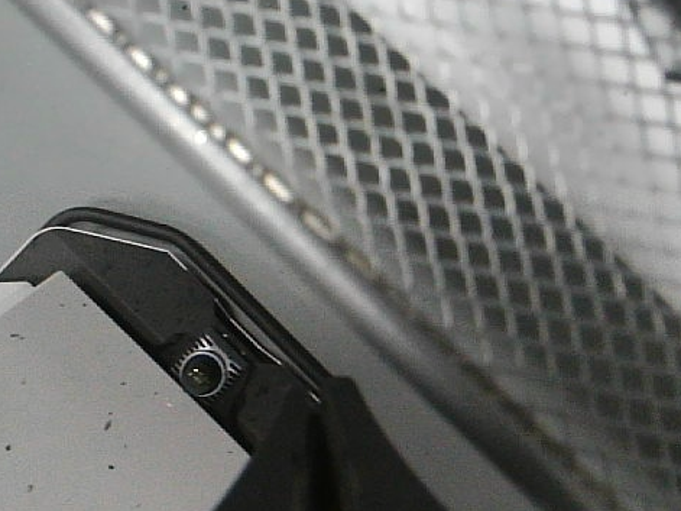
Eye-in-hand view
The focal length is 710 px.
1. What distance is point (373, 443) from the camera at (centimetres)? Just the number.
9.4
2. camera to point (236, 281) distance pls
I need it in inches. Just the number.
34.0
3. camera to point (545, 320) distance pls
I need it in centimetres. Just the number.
19.7
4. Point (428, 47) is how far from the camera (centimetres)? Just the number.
18.1
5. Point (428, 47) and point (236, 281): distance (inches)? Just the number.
27.7
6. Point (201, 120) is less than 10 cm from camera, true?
no
